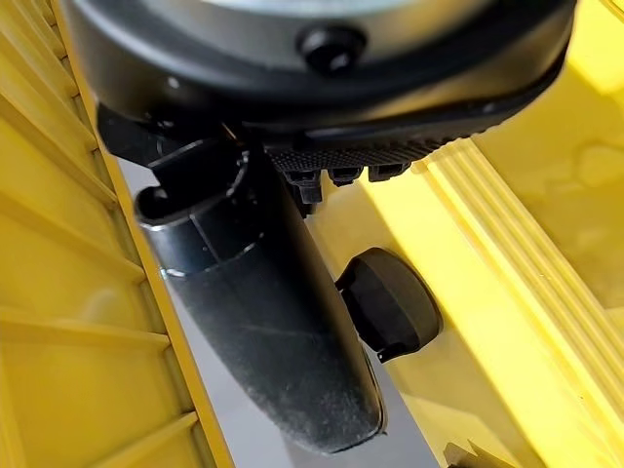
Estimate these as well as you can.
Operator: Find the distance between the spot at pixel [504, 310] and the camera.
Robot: ~249 millimeters
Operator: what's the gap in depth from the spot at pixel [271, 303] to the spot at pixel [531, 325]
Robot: ~163 millimeters
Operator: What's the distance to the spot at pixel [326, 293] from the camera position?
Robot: ~75 millimeters
